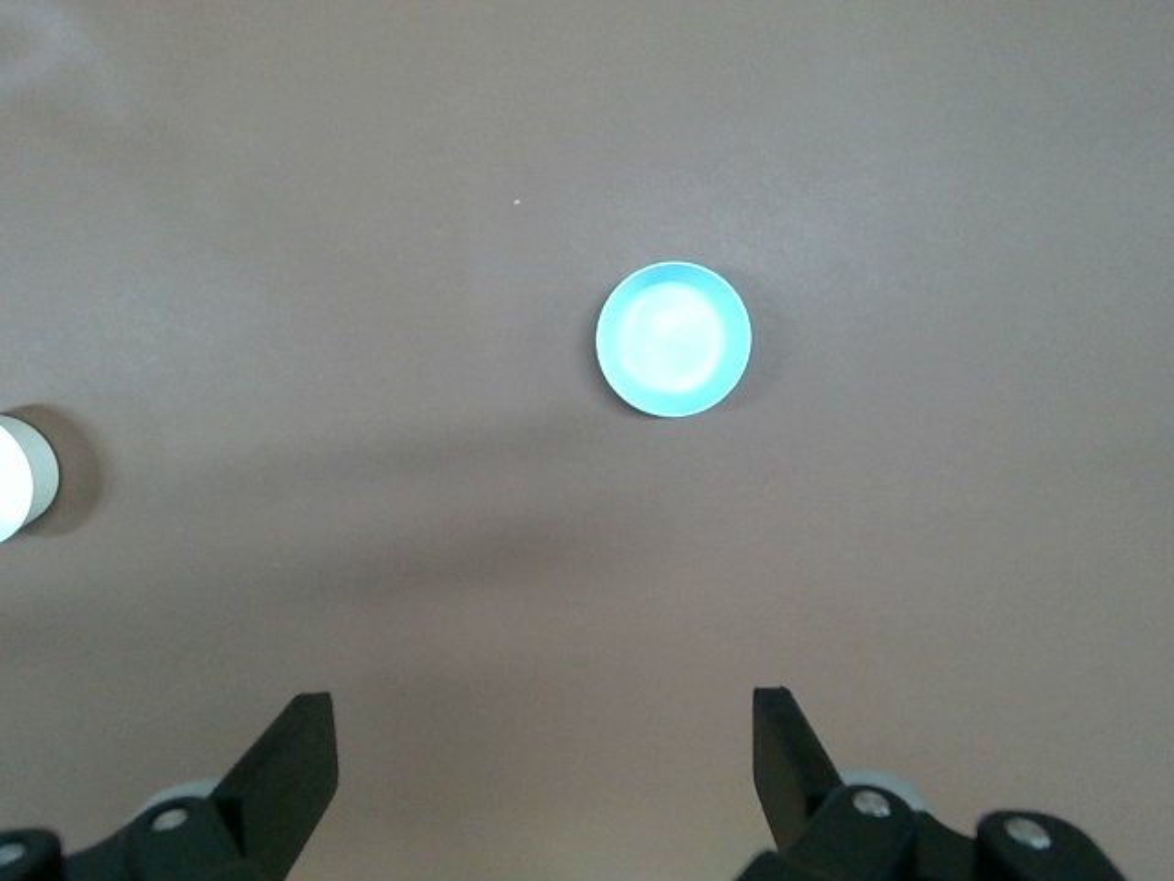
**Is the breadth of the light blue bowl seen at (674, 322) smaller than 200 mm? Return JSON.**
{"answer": true}

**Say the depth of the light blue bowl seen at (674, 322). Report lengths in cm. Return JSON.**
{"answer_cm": 58.7}

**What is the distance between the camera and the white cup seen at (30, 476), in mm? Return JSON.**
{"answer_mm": 580}

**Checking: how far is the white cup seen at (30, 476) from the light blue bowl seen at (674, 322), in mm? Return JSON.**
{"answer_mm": 546}

